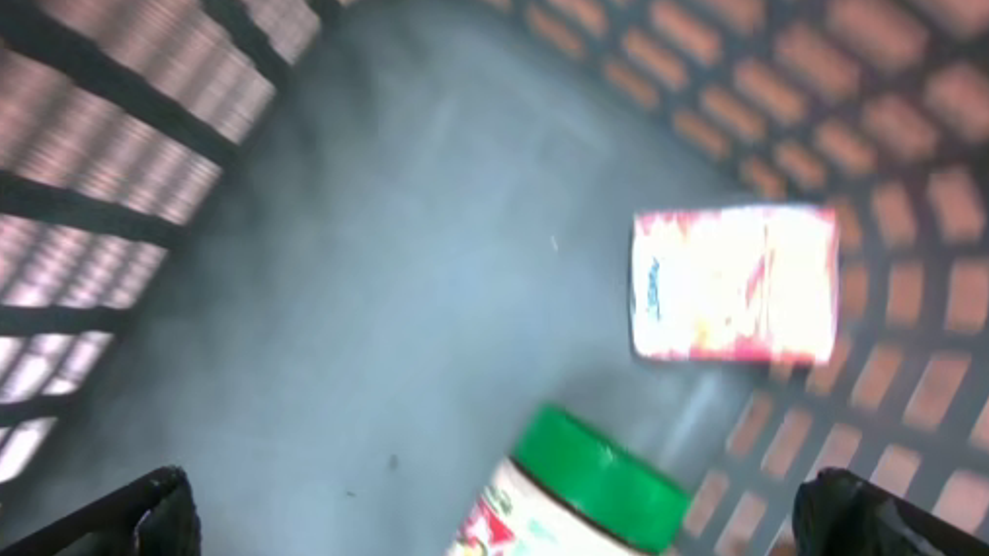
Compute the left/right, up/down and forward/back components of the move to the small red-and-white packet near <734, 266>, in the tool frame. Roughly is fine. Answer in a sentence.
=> The TCP reaches the small red-and-white packet near <734, 266> after a tool-frame translation of 0.09 m to the right, 0.03 m down and 0.14 m forward.
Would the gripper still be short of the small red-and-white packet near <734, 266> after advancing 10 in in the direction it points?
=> No.
